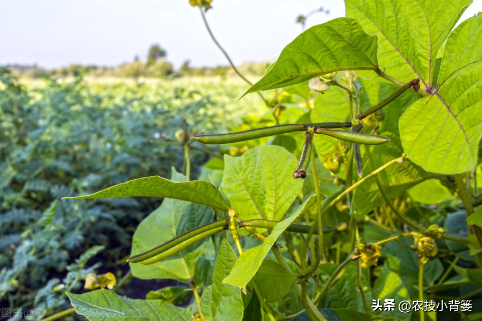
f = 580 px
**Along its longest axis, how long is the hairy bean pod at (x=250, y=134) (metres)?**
0.064 meters

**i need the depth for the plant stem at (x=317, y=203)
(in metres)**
0.324 meters

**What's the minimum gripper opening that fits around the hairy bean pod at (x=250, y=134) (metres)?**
0.005 meters

